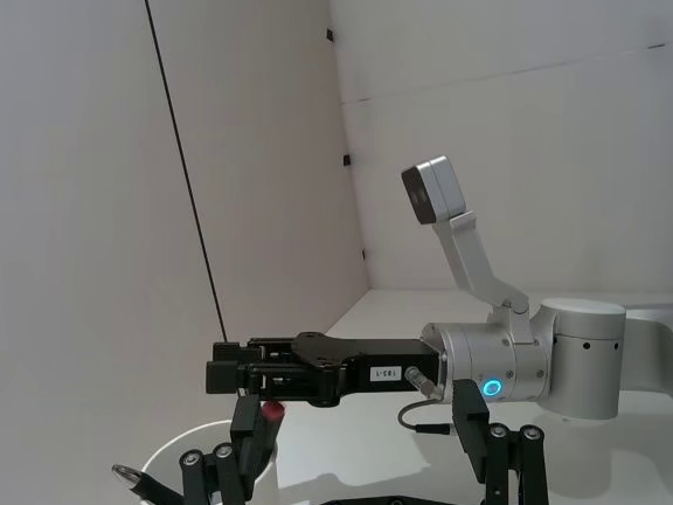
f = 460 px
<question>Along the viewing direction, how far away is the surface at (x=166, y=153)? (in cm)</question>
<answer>45.4 centimetres.</answer>
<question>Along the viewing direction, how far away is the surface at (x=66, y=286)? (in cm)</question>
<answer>35.9 centimetres.</answer>
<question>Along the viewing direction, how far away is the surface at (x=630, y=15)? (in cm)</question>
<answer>57.8 centimetres.</answer>
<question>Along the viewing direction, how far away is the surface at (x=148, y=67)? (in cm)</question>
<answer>43.5 centimetres.</answer>
